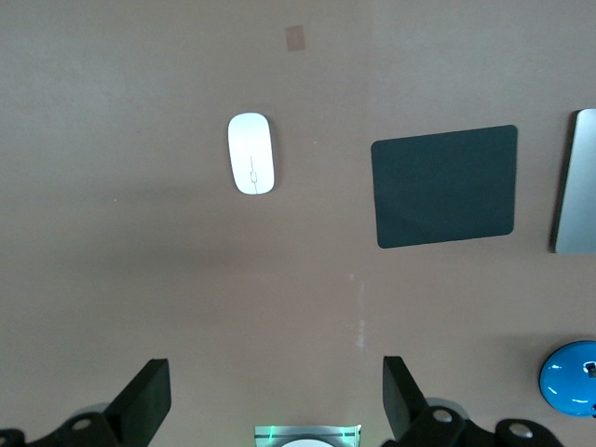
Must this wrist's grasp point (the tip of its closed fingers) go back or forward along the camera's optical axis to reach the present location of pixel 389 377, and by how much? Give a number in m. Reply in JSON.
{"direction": "back", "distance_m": 0.028}

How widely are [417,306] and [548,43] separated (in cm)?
41.3

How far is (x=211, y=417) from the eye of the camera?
665 mm

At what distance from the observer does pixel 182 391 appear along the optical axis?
0.65 m

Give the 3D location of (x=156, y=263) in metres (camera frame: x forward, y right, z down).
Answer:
(0.571, -0.228, 0.056)

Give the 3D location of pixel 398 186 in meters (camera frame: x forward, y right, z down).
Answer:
(0.530, 0.143, -0.060)

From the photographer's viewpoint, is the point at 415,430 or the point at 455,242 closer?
the point at 415,430

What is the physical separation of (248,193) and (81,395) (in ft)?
1.63

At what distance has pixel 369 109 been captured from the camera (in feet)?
1.63

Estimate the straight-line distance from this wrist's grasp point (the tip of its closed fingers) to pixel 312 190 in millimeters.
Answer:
388

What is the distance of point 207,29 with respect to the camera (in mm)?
468

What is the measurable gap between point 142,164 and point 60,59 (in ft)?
0.55

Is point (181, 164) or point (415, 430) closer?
point (415, 430)

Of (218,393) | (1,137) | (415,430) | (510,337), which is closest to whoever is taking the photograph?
(415,430)

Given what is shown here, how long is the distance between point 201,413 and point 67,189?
453mm

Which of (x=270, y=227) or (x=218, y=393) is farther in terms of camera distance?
(x=218, y=393)

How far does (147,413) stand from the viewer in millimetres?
128

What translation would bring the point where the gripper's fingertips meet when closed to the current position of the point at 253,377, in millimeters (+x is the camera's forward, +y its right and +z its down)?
(472, -73, 203)

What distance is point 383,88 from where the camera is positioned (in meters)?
0.49

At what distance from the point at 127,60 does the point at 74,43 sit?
0.07 metres

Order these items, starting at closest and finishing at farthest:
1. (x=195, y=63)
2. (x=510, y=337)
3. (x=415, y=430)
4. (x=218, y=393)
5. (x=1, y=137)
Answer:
(x=415, y=430) → (x=195, y=63) → (x=1, y=137) → (x=510, y=337) → (x=218, y=393)

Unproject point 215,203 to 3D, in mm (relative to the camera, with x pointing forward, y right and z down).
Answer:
(540, -128, -36)

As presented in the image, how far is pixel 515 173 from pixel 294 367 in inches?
18.47

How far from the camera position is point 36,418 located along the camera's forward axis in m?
0.67

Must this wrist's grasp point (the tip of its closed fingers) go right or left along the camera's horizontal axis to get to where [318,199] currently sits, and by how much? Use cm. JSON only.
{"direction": "right", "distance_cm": 3.7}

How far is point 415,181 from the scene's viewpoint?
527mm

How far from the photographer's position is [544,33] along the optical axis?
1.527ft
